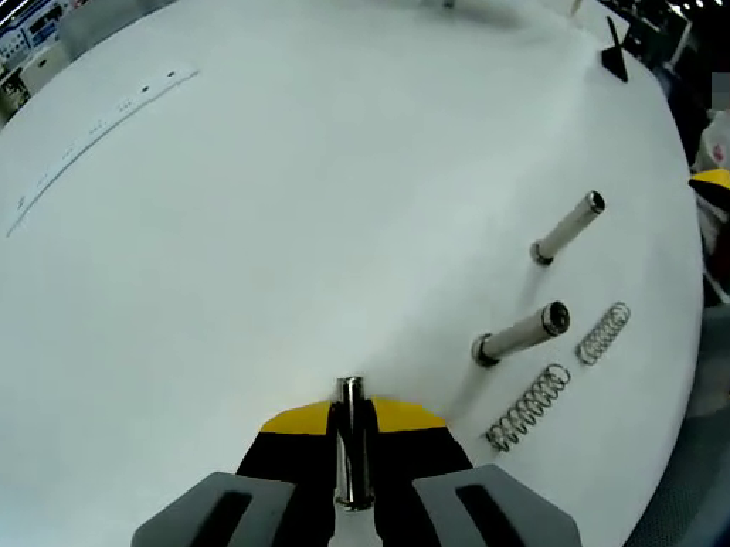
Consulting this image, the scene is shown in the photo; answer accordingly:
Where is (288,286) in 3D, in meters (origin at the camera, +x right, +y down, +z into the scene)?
(-0.040, 0.007, 0.156)

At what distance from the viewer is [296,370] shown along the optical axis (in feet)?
0.457

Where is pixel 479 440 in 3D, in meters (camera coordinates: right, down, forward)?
(0.060, 0.086, 0.131)

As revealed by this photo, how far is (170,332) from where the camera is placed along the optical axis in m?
0.139

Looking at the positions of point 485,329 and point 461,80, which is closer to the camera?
point 485,329

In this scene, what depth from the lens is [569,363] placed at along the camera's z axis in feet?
0.489

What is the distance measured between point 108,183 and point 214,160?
0.108m

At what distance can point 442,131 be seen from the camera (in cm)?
21.6

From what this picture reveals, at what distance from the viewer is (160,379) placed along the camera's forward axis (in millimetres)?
128

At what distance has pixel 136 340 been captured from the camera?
134 mm

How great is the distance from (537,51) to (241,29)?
0.481 m

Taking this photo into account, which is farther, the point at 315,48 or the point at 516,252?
the point at 315,48

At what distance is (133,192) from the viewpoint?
0.571 ft

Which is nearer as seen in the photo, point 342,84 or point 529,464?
point 529,464

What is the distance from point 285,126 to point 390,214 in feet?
0.364

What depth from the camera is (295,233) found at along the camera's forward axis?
169 millimetres

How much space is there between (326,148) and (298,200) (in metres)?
0.050

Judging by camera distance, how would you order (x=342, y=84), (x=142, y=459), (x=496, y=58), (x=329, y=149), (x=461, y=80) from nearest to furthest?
(x=142, y=459) → (x=329, y=149) → (x=342, y=84) → (x=461, y=80) → (x=496, y=58)

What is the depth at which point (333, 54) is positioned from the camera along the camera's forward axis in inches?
10.21

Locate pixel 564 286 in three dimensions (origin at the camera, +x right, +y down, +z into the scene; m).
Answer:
(0.134, 0.010, 0.169)

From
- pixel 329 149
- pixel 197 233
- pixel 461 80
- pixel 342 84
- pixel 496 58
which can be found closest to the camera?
pixel 197 233

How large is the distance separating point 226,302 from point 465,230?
0.482 ft
